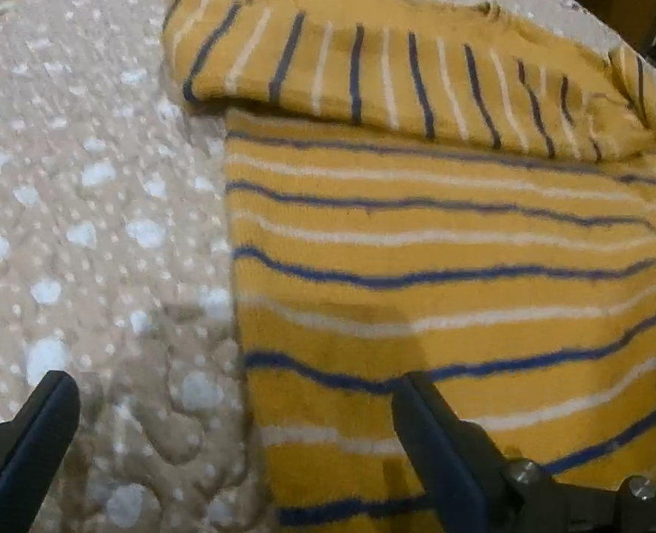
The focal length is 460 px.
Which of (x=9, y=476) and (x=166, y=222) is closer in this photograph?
(x=9, y=476)

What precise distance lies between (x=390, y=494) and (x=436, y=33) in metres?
0.35

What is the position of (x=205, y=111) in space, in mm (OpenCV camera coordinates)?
(-63, -83, 227)

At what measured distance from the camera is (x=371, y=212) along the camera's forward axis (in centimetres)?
19.0

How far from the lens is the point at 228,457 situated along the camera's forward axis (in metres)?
0.12

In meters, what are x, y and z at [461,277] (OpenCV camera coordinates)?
(0.053, 0.005, 0.175)

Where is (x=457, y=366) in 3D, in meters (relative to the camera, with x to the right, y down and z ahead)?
(0.046, 0.034, 0.151)

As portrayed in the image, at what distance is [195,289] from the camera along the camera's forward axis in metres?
0.15

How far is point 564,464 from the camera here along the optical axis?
13.0 cm

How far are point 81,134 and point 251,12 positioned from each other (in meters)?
0.14

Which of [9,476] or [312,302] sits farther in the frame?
[312,302]

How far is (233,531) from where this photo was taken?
0.11 meters

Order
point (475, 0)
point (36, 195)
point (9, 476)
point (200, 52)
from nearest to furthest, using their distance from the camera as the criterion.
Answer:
point (9, 476) < point (36, 195) < point (200, 52) < point (475, 0)

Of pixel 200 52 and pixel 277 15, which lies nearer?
pixel 200 52

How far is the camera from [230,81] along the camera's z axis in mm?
206

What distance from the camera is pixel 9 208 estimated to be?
156 mm

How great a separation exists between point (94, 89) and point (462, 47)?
24.7 cm

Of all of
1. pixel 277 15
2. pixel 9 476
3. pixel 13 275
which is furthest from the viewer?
pixel 277 15

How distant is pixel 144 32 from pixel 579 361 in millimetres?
334

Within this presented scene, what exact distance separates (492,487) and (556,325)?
0.372ft

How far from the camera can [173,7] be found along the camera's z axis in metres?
0.25

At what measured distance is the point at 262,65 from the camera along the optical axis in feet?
0.72

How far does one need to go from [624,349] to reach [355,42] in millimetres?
234
